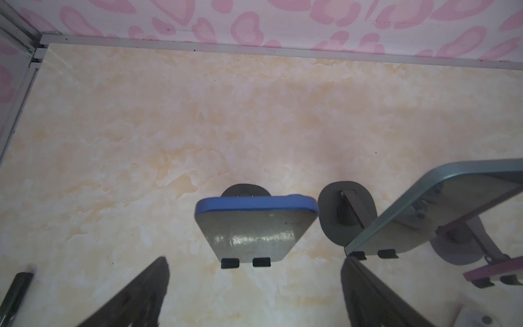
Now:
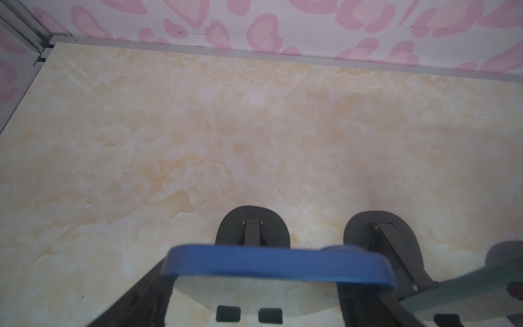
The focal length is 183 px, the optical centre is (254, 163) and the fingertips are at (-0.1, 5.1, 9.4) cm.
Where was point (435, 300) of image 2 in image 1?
[369, 233]
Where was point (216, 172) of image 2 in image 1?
[212, 157]
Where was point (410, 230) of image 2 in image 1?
[369, 195]
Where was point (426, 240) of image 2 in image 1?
[380, 201]
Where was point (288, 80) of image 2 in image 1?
[270, 73]
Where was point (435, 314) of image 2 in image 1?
[378, 250]
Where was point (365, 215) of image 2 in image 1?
[334, 185]
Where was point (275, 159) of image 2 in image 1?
[261, 144]
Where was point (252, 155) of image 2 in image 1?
[242, 141]
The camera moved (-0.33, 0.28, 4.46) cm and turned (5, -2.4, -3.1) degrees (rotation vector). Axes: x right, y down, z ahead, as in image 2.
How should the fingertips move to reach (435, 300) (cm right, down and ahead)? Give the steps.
In image 1: (369, 233)
Lens distortion: small
Corrected for the turn = (369, 233) rotated by (-5, 2.4, 3.1) degrees = (380, 261)
Parallax in x = 380 - 435 = -55 px
Pixels from centre = 380 - 254 = 126 px
Depth = (focal length * move right - pixels from centre * move ahead) / parallax = (183 * (-0.33) - 126 * 4.46) / (-55) = (-60.39 - 561.96) / (-55) = -622.35 / (-55) = 11.3 cm
Right of the camera ≈ 11.2 cm
Down from the camera ≈ 8.0 cm
From the fingertips = (right, down, depth) - fingertips = (11.2, 8.0, 11.3) - (-0.1, 5.1, 9.4) = (11.3, 2.9, 1.9) cm
Between the fingers? no
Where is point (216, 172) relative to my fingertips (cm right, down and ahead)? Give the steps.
In image 1: (212, 157)
Lens distortion: small
Corrected for the turn = (212, 157) rotated by (-5, 2.4, 3.1) degrees = (220, 171)
Parallax in x = 220 - 216 = 4 px, too small to triangulate
Depth by eye ≈ 23.0 cm
Right of the camera = (x - centre x) * depth / focal length = (216 - 254) * 23.0 / 183 = -4.8 cm
Down from the camera = (y - centre y) * depth / focal length = (172 - 163) * 23.0 / 183 = 1.1 cm
From the fingertips = (right, down, depth) - fingertips = (-4.8, 1.1, 23.0) - (-0.1, 5.1, 9.4) = (-4.7, -4.0, 13.6) cm
Between the fingers? no
